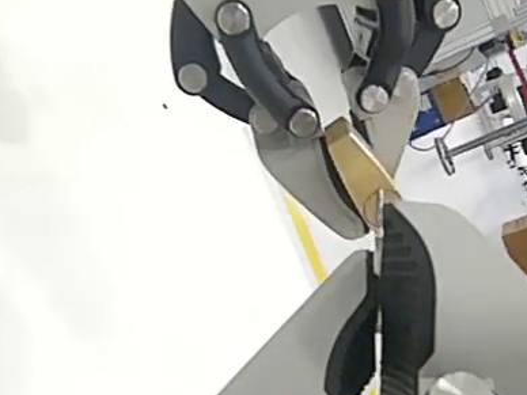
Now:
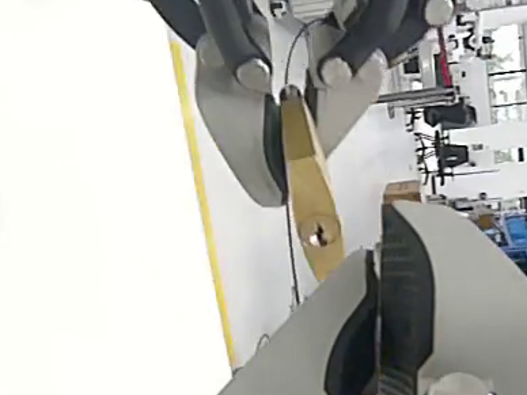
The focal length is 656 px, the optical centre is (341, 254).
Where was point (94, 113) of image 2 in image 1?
[190, 214]
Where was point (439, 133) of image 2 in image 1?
out of view
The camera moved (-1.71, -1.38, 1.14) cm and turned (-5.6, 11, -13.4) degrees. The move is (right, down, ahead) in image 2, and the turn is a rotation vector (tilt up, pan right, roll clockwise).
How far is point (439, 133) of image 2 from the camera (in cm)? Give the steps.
Match in image 1: out of view, so can't triangulate
Depth by eye ≈ 642.0 cm
